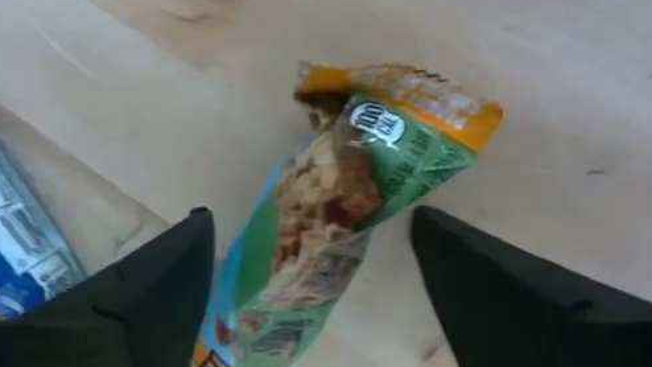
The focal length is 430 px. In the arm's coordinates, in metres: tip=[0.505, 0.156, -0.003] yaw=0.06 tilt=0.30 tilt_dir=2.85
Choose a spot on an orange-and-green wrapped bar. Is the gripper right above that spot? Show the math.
Orange-and-green wrapped bar: pixel (347, 207)
Where the gripper would land: (328, 232)
Error right in the picture ≈ 0.008 m
Error up in the picture ≈ 0.017 m
Picture right, in the arm's axes = (cos(yaw), sin(yaw)) = (cos(0.06), sin(0.06)) = (0.998, 0.060)
Picture up, in the arm's axes = (-sin(yaw), cos(yaw)) = (-0.060, 0.998)
Move = error right * picture right + error up * picture up = 0.008 * (0.998, 0.060) + 0.017 * (-0.060, 0.998) = (0.007, 0.017) m
Target = tip + move = (0.505, 0.156) + (0.007, 0.017) = (0.512, 0.173) m
Distance to move = sqrt(0.007^2 + 0.017^2) = 0.018 m
Lined up (within 0.02 m)? 0.018 < 0.02, so yes
